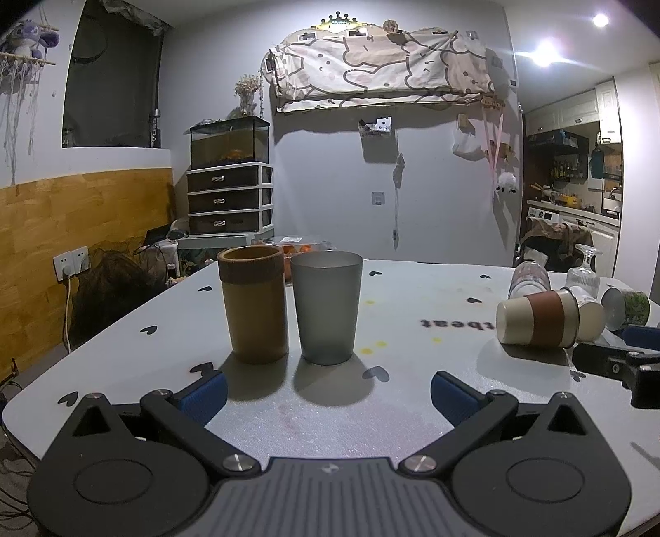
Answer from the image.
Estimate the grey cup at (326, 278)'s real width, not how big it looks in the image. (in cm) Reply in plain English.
In reality, the grey cup at (326, 278) is 6.5 centimetres wide.
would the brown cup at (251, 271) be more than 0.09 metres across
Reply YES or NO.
NO
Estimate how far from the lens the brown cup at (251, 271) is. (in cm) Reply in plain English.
From where the picture was taken, the brown cup at (251, 271) is about 29.4 centimetres away.
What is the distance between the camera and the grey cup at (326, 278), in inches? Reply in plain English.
Looking through the camera, the grey cup at (326, 278) is about 11.8 inches away.
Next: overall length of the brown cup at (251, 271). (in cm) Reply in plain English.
The span of the brown cup at (251, 271) along its longest direction is 13.4 centimetres.
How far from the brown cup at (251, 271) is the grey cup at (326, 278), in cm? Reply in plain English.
The grey cup at (326, 278) and the brown cup at (251, 271) sit about 7.4 centimetres from each other.
